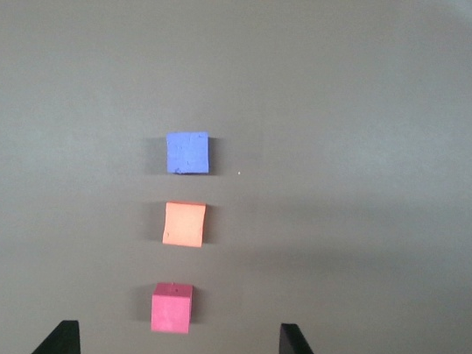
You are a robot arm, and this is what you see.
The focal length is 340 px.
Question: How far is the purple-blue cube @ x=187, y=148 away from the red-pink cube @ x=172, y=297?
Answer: 9.0 in

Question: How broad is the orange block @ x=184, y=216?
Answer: 2.2 in

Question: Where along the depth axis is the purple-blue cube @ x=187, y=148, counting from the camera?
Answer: 19.6 in

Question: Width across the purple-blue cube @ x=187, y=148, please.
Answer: 2.3 in

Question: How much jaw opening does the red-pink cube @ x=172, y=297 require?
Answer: 2.4 in

